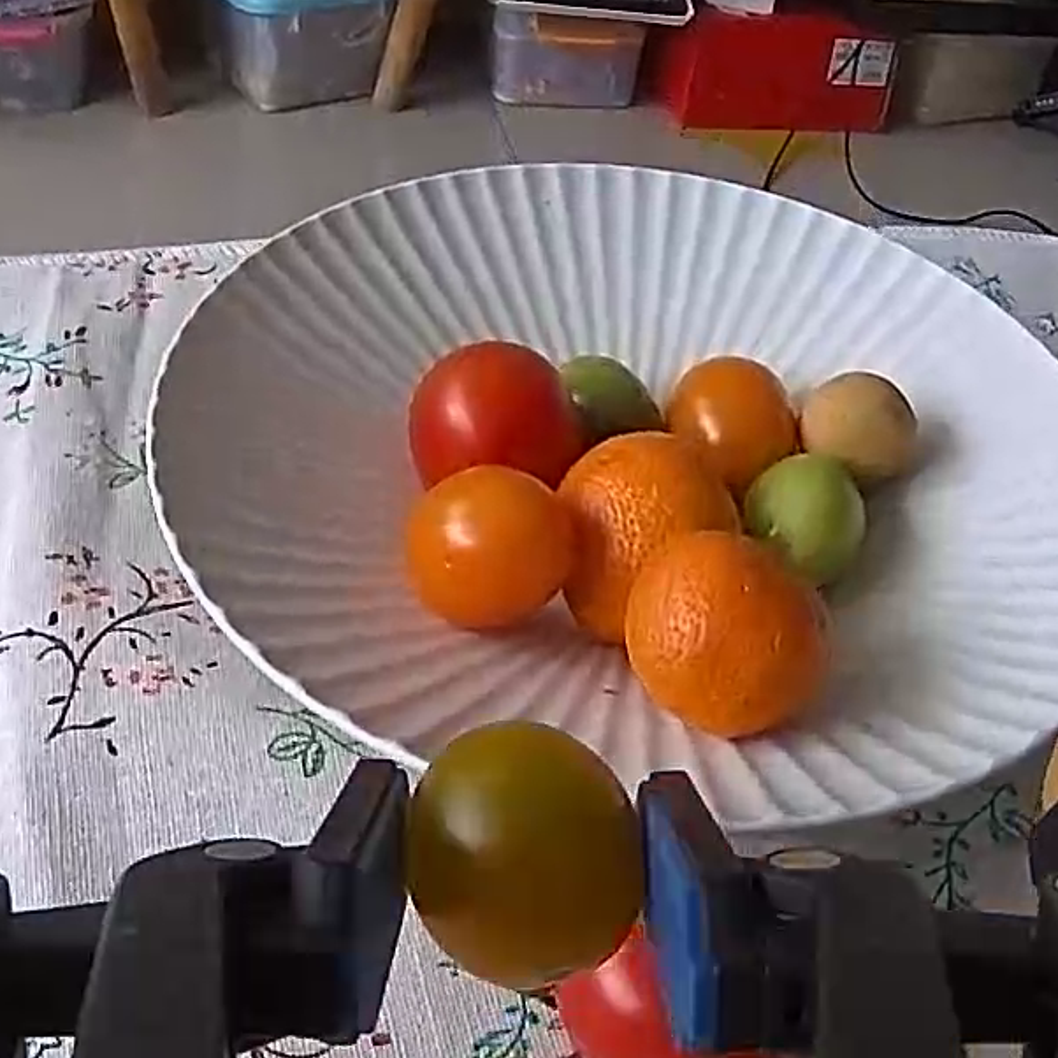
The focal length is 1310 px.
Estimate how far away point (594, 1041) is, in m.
0.18
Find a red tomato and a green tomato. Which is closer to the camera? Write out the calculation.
Red tomato: pixel (485, 408), depth: about 25.7 cm
Green tomato: pixel (524, 860), depth: about 14.2 cm
Comparison: 14.2 < 25.7
Closer to the camera: green tomato
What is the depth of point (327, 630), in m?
0.23
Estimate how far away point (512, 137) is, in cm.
116.4
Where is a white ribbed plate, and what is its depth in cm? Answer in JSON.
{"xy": [983, 614], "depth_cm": 24.7}
